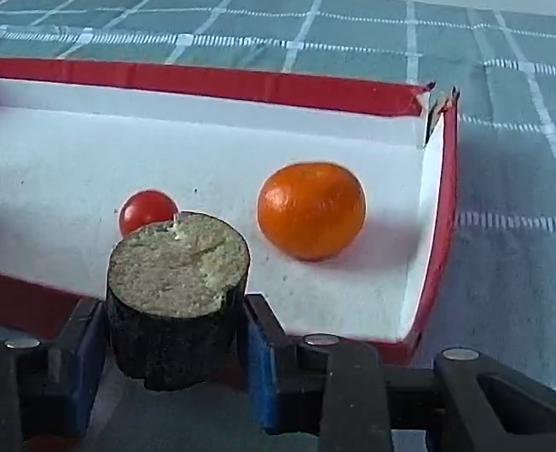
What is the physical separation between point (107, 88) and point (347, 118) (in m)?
0.148

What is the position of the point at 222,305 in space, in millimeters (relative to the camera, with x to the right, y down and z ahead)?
(-11, 16, 130)

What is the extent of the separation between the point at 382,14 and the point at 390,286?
1.249 ft

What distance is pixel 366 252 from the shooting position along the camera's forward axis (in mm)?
273

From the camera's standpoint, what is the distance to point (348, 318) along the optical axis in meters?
0.240

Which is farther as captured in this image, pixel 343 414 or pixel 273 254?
pixel 273 254

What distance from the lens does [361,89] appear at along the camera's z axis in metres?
0.340

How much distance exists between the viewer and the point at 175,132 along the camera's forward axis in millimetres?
360

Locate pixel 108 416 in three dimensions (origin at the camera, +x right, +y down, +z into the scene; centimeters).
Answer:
(-5.4, 6.4, 19.9)

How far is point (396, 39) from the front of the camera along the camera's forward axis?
50.7cm

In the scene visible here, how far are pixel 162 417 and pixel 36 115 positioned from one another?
0.255 meters

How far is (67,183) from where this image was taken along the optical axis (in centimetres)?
31.5

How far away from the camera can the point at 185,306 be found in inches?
5.07

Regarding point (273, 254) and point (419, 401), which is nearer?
point (419, 401)

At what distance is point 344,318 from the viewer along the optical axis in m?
0.240

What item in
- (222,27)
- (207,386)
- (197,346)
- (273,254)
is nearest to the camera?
(197,346)

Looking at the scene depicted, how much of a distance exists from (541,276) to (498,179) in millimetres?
79

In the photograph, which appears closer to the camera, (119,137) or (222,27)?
(119,137)

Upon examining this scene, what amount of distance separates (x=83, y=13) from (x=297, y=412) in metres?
0.582

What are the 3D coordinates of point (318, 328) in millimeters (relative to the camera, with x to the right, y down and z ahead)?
(16, 38, 237)

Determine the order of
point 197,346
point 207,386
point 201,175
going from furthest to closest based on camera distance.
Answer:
point 201,175
point 207,386
point 197,346

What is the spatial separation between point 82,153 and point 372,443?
303 millimetres

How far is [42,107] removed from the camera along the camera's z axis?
1.277 feet
